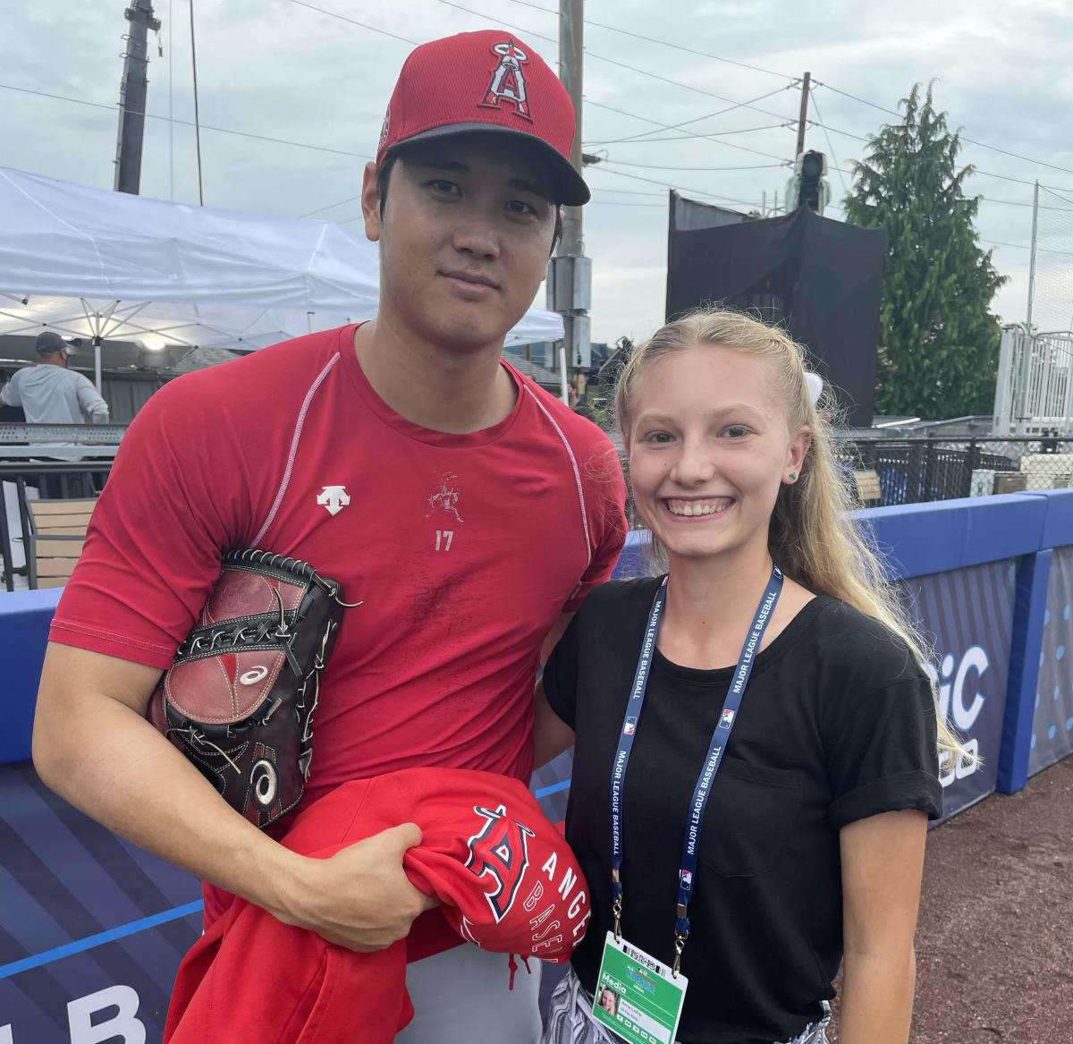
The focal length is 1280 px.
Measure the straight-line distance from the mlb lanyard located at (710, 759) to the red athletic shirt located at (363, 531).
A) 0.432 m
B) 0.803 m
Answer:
A) 0.432 m
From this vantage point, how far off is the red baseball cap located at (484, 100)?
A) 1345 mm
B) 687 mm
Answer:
A) 1345 mm
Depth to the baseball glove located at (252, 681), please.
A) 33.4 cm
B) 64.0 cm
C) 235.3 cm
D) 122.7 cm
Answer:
D) 122.7 cm
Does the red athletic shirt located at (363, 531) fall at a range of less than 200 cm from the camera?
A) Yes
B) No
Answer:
A) Yes
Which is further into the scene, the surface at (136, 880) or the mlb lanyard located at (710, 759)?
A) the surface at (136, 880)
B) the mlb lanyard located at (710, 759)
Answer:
A) the surface at (136, 880)
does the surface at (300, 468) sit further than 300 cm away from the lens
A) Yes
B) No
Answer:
B) No
